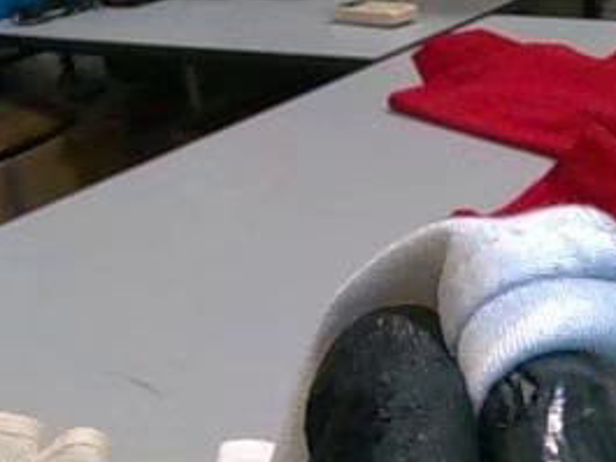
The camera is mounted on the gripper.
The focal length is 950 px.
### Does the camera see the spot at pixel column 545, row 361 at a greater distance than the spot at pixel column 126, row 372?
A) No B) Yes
A) No

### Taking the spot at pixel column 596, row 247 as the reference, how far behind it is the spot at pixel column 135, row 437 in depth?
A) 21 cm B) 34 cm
B) 34 cm

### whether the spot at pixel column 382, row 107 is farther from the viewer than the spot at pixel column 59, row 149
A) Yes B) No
B) No

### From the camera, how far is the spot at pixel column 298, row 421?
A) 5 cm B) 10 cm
B) 10 cm

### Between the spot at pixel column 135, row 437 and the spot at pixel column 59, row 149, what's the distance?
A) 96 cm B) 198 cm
A) 96 cm

